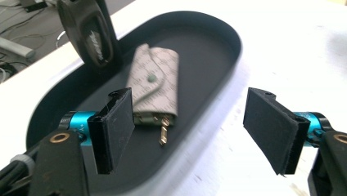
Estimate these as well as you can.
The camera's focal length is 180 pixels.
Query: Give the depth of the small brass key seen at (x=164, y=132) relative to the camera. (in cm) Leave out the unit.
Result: 19.6
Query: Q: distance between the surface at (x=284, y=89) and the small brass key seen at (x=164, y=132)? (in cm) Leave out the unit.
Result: 17.8
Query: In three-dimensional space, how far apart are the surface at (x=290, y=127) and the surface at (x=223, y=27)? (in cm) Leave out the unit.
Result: 23.9
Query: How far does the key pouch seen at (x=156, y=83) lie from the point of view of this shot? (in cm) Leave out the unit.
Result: 19.6
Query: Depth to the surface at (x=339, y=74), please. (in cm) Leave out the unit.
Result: 25.7
